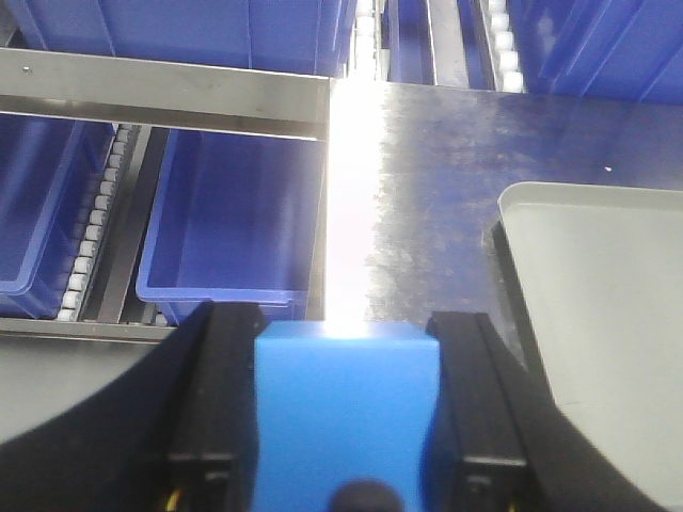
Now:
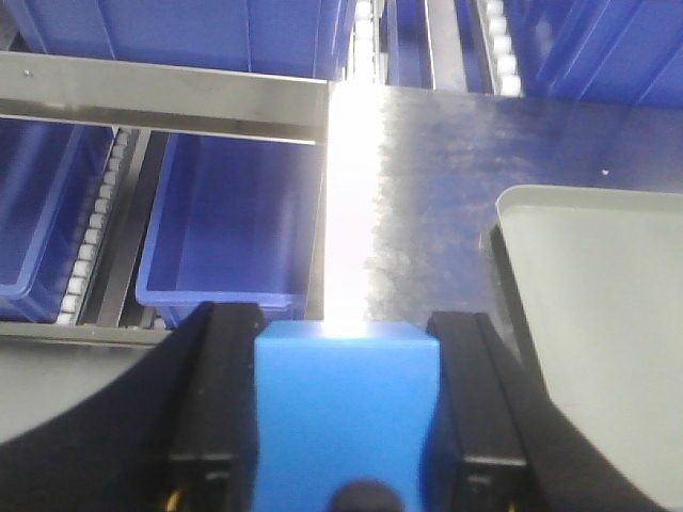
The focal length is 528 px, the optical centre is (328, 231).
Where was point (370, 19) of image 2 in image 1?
[372, 15]
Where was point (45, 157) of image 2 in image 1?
[45, 153]
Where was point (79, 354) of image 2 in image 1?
[80, 351]
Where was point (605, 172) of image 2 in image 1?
[608, 169]
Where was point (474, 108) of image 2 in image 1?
[476, 104]
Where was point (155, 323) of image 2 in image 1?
[156, 319]
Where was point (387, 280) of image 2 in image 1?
[389, 277]
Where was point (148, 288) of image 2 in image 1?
[149, 285]
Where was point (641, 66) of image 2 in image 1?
[644, 62]
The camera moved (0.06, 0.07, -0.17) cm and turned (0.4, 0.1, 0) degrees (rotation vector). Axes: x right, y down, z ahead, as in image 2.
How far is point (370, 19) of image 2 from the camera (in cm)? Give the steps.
In image 1: (372, 15)
Lens distortion: small
Corrected for the turn = (372, 15) rotated by (-0.4, -0.1, 0) degrees = (371, 19)
Shift in x = 371 - 370 = 1 px, too small to triangulate
Depth ≈ 65.5 cm
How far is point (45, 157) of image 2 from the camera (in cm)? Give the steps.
In image 1: (45, 153)
Lens distortion: small
Corrected for the turn = (45, 153) rotated by (-0.4, -0.1, 0) degrees = (44, 157)
Shift in x = 44 - 45 = -1 px, too small to triangulate
Depth ≈ 119.9 cm
